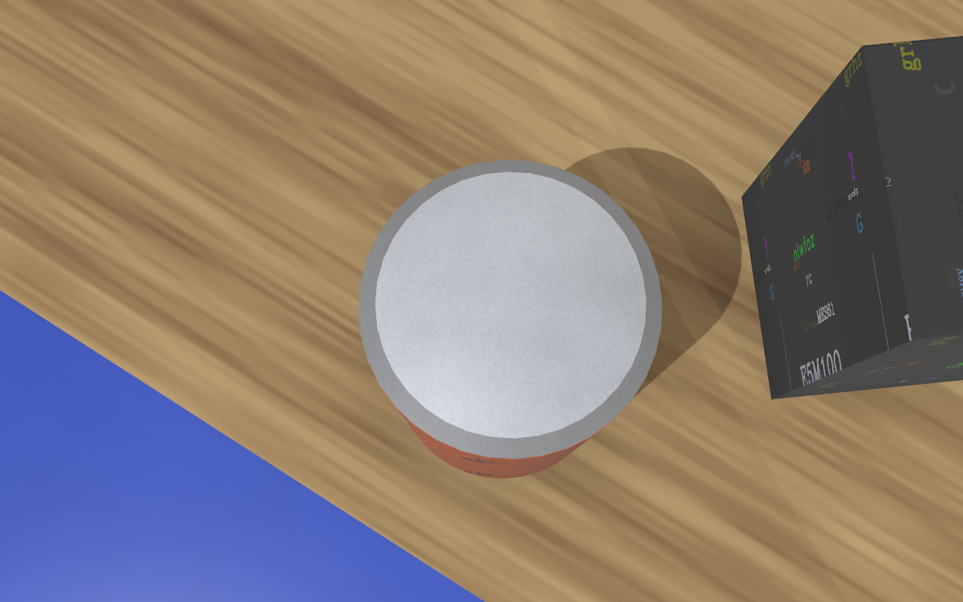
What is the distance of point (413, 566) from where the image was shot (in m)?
0.358

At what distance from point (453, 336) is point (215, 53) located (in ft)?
0.614

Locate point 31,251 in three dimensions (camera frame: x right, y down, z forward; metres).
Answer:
(-0.145, -0.016, 0.376)

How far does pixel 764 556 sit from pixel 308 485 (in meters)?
0.143

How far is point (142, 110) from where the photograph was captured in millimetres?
385

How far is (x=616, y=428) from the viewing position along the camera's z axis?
365 mm

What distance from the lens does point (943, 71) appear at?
0.841 ft

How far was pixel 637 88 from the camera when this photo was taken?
1.268ft

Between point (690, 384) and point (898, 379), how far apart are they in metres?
0.062

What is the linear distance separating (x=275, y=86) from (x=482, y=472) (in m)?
0.151

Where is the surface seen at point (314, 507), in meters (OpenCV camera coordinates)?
(-0.052, 0.064, 0.361)

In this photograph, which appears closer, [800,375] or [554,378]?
[554,378]

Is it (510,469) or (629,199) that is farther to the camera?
(629,199)

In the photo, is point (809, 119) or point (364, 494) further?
point (364, 494)

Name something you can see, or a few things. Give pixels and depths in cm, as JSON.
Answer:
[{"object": "can", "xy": [509, 314], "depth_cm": 24.8}]

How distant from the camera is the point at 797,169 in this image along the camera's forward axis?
1.035 ft

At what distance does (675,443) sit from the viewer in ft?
1.196

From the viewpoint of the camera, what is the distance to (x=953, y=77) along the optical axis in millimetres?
256
